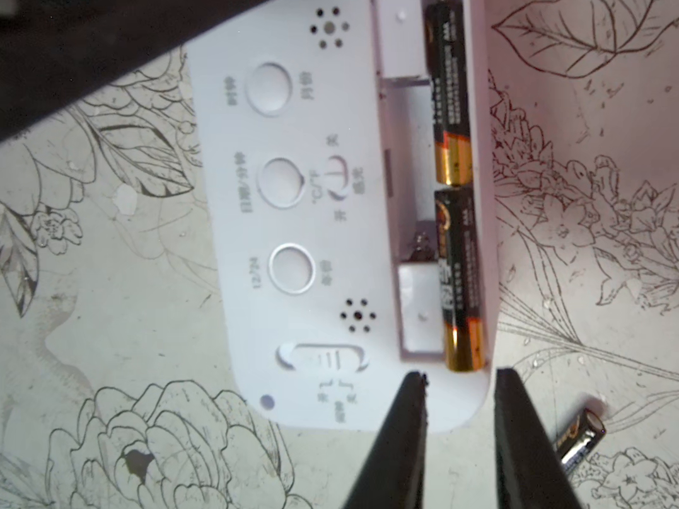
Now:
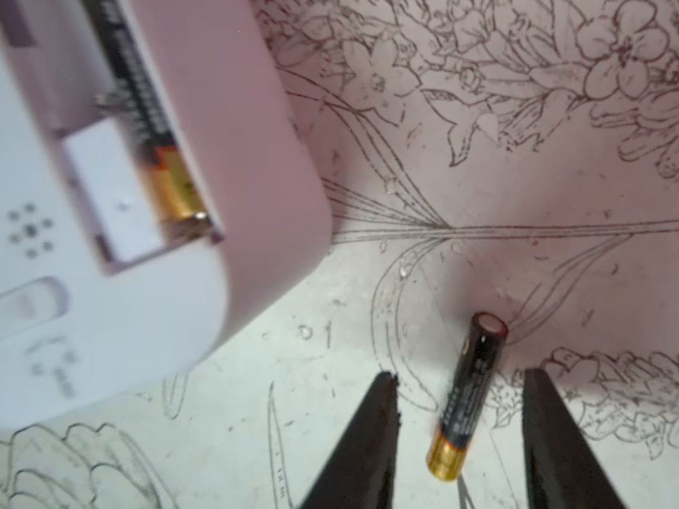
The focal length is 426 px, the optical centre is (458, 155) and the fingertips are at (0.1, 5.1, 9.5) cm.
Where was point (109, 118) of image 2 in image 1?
[433, 264]
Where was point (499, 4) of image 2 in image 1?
[670, 211]
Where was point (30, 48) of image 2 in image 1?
[394, 199]
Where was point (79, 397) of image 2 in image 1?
[347, 424]
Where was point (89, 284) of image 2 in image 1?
[386, 360]
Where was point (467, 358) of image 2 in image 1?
[569, 438]
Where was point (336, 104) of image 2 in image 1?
[526, 234]
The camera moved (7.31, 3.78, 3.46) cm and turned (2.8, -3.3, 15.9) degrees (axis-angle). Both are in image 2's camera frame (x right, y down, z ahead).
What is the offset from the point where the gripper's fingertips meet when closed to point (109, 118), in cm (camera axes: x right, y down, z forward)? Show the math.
Match in image 1: (433, 264)
Lens distortion: small
Without the rotation = (433, 264) rotated by (-2.8, 3.3, -15.9) degrees = (491, 286)
Parallax in x = 491 - 109 = 382 px
Pixels from centre = 491 - 458 = 33 px
Depth = (focal length × move right - pixels from centre × move ahead) / parallax = (426 × 7.31 - 33 × 3.46) / 382 = (3114.06 - 114.18) / 382 = 2999.88 / 382 = 7.9 cm
Right of the camera = (x - centre x) × depth / focal length = (109 - 458) × 7.9 / 426 = -6.5 cm
Down from the camera = (y - centre y) × depth / focal length = (118 - 155) × 7.9 / 426 = -0.7 cm
Offset = (right, down, depth) - fingertips = (-6.5, -0.7, 7.9) - (0.1, 5.1, 9.5) = (-6.6, -5.8, -1.6) cm
Between the fingers? no
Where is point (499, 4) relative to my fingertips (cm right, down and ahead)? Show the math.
Match in image 1: (670, 211)
Lens distortion: small
Without the rotation = (670, 211) rotated by (-2.8, 3.3, -15.9) degrees = (713, 168)
Parallax in x = 713 - 499 = 214 px
Pixels from centre = 713 - 458 = 255 px
Depth = (focal length × move right - pixels from centre × move ahead) / parallax = (426 × 7.31 - 255 × 3.46) / 214 = (3114.06 - 882.3) / 214 = 2231.76 / 214 = 10.4 cm
Right of the camera ≈ 1.0 cm
Down from the camera ≈ -3.4 cm
Offset = (right, down, depth) - fingertips = (1.0, -3.4, 10.4) - (0.1, 5.1, 9.5) = (0.9, -8.5, 0.9) cm
Between the fingers? no
